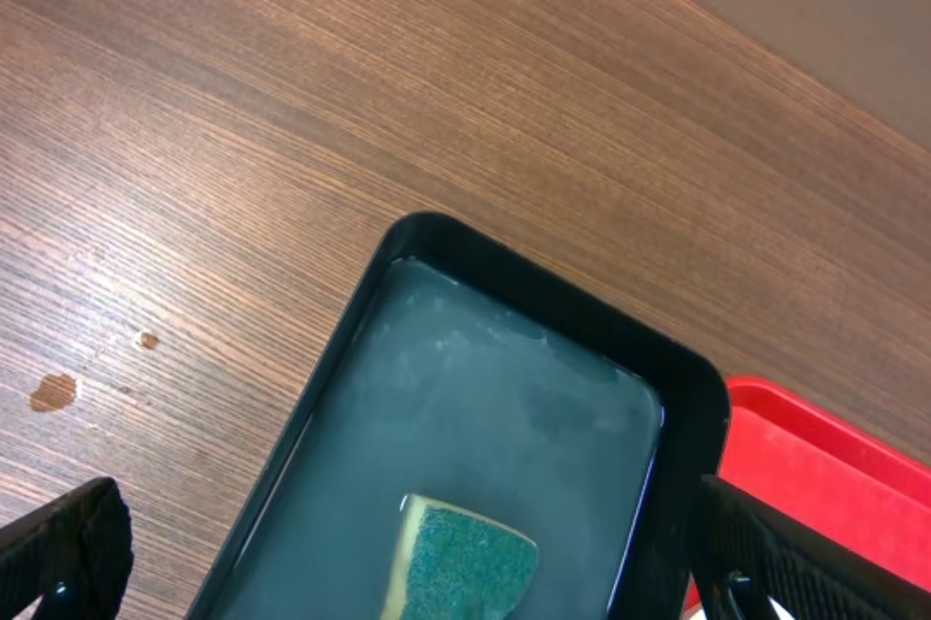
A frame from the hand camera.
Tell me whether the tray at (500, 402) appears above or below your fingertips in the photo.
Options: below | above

above

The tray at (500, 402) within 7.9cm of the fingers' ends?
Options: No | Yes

No

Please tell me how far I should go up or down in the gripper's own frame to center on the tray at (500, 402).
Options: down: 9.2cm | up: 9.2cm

down: 9.2cm

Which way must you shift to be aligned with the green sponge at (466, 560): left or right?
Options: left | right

right

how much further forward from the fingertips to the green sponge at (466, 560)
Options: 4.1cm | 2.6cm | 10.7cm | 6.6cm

10.7cm

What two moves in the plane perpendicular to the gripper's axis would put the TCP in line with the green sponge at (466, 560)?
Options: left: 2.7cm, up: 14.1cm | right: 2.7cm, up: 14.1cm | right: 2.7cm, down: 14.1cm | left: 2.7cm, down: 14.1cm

right: 2.7cm, down: 14.1cm

